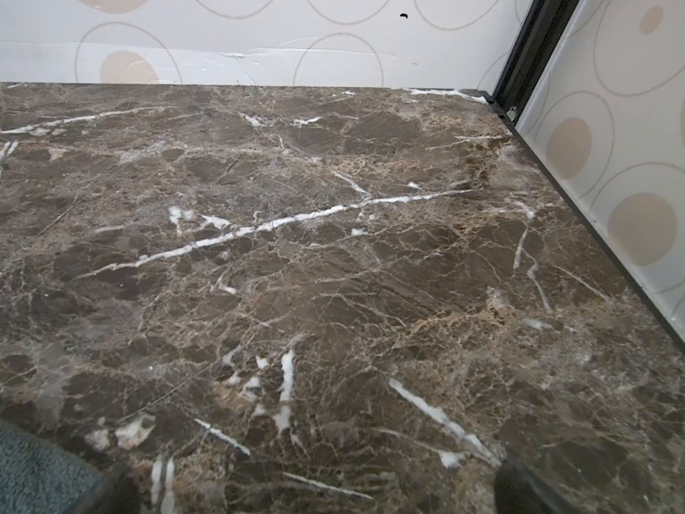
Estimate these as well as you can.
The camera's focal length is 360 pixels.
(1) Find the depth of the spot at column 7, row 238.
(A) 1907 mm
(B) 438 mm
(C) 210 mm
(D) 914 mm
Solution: (C) 210 mm
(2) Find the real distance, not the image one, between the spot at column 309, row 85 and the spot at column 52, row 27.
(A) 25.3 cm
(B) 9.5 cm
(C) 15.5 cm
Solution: (A) 25.3 cm
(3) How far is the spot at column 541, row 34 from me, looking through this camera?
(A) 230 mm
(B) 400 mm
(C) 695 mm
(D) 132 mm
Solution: (B) 400 mm
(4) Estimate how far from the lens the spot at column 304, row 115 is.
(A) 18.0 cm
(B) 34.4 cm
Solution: (B) 34.4 cm
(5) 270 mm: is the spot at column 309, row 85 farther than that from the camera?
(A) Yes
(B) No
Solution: (A) Yes
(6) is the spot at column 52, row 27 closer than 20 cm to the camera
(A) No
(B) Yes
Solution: (A) No
